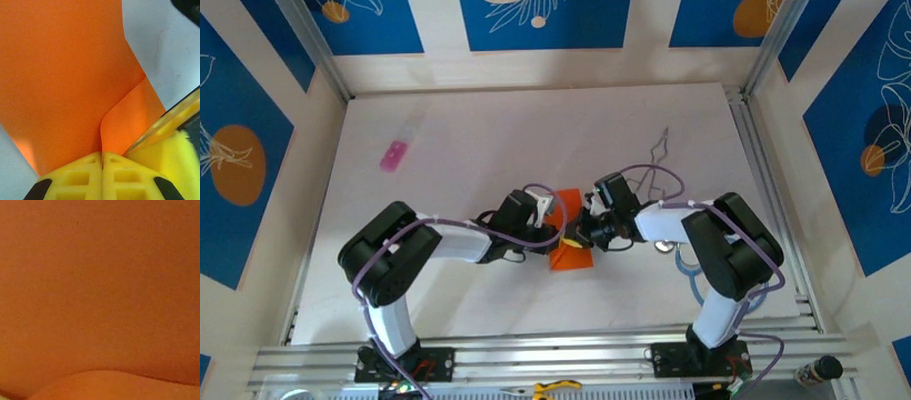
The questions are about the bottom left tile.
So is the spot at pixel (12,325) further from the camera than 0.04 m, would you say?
Yes.
